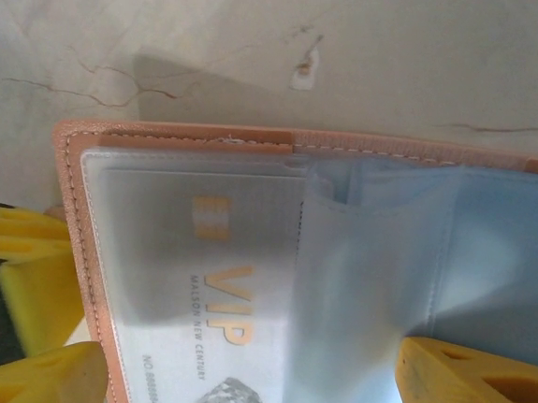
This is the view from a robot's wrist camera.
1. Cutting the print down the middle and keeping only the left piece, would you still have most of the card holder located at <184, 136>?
yes
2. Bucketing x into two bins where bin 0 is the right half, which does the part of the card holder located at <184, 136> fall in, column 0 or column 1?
column 1
